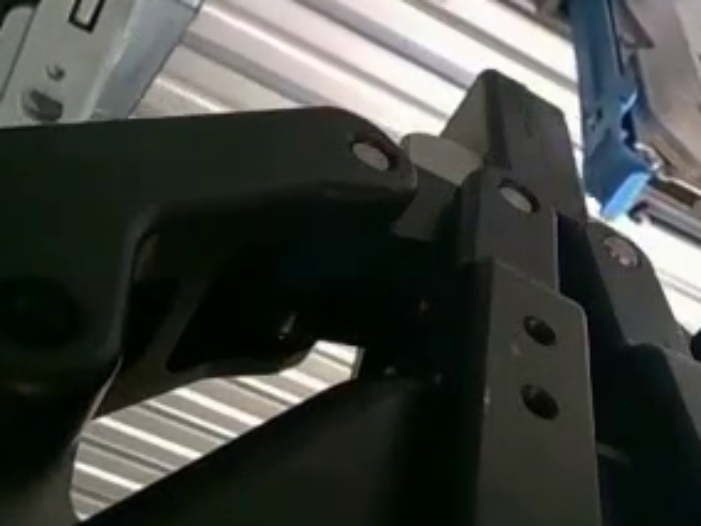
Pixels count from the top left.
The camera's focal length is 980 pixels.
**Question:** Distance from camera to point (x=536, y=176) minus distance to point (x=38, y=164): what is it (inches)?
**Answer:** 1.4 inches

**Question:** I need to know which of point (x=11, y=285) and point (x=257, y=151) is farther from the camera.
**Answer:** Point (x=257, y=151)

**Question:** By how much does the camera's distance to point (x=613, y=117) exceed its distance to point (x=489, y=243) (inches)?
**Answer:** 5.2 inches

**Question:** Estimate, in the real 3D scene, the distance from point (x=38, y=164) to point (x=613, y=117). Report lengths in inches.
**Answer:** 6.9 inches

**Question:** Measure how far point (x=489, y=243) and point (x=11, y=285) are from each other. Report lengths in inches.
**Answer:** 1.9 inches

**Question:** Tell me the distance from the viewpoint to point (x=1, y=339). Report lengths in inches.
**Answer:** 2.8 inches

